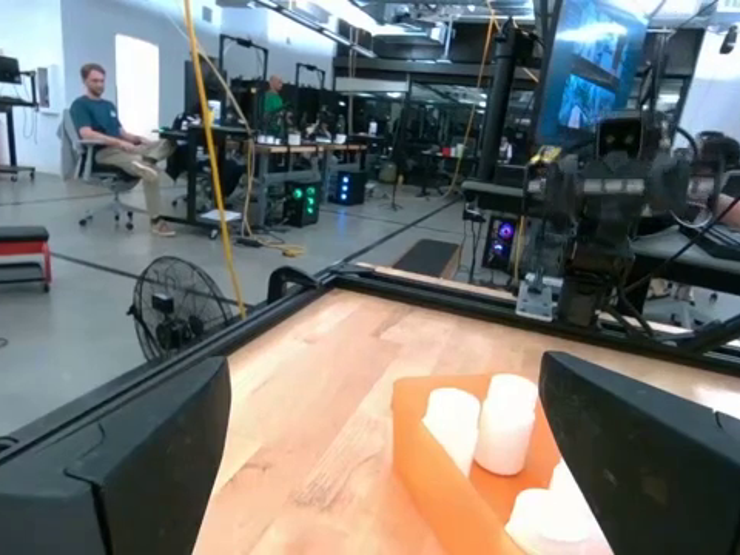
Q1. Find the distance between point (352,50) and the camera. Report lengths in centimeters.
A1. Roughly 526.1 cm from the viewpoint.

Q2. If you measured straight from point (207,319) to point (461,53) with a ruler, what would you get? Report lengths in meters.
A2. It's about 4.488 m.

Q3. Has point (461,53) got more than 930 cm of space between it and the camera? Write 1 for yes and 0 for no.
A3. 0

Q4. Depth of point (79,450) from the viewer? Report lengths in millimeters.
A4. Approximately 62 mm.

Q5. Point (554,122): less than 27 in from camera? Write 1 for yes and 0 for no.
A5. 0

